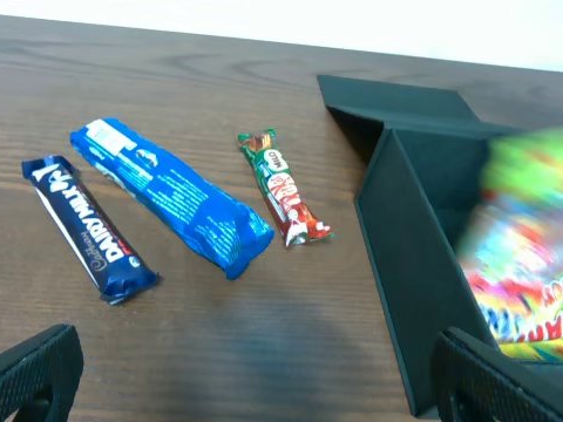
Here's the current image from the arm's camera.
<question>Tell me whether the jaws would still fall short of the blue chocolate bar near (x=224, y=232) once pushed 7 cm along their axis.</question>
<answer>Yes</answer>
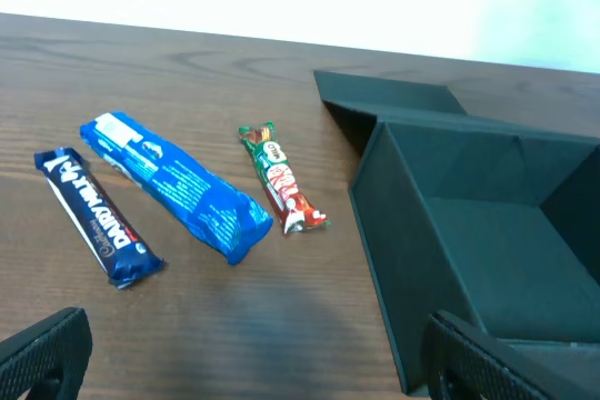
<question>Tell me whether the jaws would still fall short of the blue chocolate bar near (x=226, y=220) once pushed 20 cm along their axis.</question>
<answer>No</answer>
